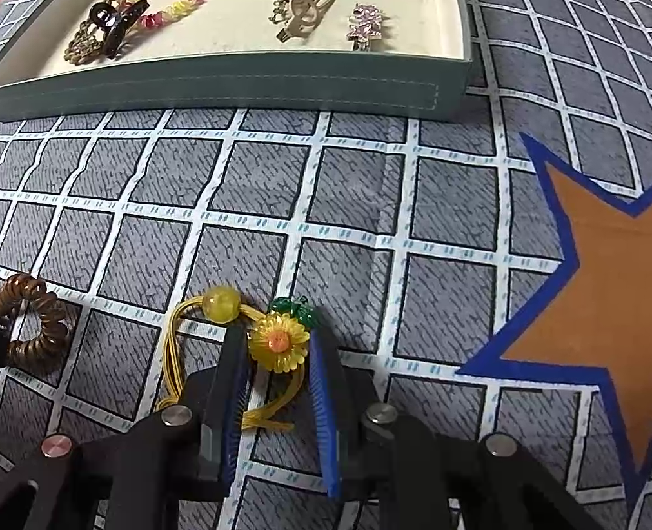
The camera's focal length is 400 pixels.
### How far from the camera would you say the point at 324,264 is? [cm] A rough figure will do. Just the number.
14

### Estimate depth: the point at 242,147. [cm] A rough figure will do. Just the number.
16

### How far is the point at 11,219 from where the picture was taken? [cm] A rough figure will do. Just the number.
16

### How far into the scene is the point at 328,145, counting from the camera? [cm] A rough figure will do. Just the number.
16

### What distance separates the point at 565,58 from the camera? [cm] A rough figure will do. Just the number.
17

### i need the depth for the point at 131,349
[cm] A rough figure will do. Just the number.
13

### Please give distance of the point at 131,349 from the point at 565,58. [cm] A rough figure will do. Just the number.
26

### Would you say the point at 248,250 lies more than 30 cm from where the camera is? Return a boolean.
false

